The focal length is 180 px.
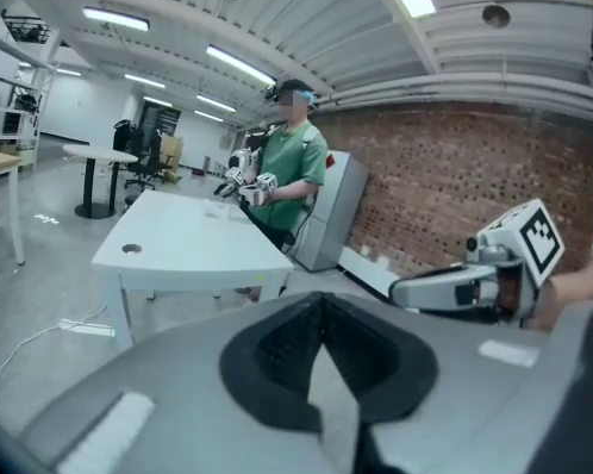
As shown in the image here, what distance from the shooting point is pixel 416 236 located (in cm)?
162.2

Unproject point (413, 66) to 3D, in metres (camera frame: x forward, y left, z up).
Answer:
(1.307, -1.421, 2.084)

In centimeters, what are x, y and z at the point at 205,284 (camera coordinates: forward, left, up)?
(53.0, 27.7, -14.8)

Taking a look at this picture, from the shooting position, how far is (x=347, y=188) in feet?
6.705

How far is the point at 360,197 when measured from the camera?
2218mm

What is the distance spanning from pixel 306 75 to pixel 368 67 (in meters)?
1.055

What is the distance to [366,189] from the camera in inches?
84.19

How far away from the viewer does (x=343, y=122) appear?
249.7 centimetres

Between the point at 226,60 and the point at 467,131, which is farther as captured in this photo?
the point at 226,60

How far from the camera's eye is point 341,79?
217.1 cm

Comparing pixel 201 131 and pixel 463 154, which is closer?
pixel 463 154

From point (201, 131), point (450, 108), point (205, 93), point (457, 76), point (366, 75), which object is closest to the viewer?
point (457, 76)

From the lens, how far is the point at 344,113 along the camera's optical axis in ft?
8.149

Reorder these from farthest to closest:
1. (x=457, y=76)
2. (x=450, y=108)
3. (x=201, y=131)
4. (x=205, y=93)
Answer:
(x=201, y=131) > (x=205, y=93) > (x=450, y=108) > (x=457, y=76)

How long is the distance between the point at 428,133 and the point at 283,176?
174.1 cm

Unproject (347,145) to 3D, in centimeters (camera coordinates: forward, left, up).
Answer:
(242.0, -75.8, 138.2)

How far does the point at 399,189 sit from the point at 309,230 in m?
1.203

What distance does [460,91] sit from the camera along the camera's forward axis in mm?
1002

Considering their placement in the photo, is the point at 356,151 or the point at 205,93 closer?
the point at 356,151

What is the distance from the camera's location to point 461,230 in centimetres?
125.9

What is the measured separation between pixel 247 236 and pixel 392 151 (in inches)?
78.18

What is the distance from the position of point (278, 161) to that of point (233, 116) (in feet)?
18.043

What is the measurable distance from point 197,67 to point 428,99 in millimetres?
4617
